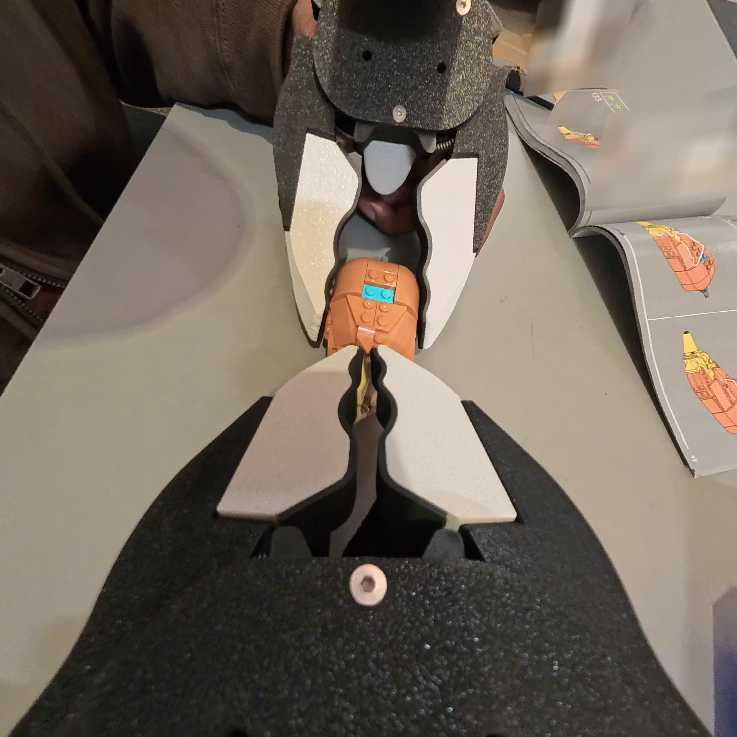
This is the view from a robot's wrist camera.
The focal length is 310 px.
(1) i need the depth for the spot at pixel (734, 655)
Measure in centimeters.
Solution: 15.3 centimeters
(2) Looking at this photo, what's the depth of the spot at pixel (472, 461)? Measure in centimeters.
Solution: 7.6 centimeters
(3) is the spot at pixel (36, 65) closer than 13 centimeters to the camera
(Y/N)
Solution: N
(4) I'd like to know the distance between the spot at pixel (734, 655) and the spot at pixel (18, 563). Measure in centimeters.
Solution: 34.1 centimeters
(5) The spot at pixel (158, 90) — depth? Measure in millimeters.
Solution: 243 millimeters
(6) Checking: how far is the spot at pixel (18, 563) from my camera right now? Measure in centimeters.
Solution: 13.7 centimeters
